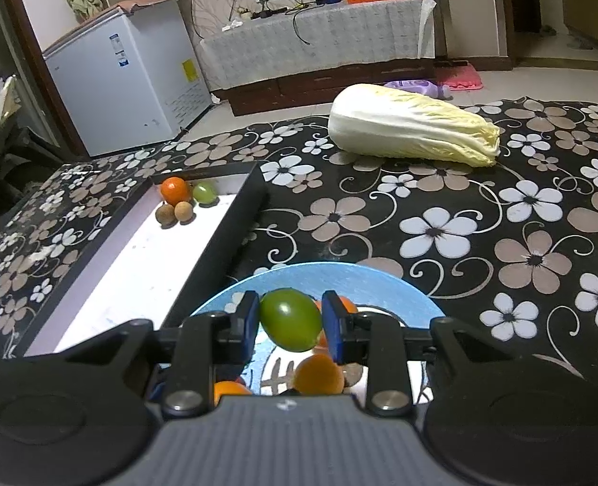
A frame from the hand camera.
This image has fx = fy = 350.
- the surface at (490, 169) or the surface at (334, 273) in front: surface at (334, 273)
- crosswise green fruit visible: YES.
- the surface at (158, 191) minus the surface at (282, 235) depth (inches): 4
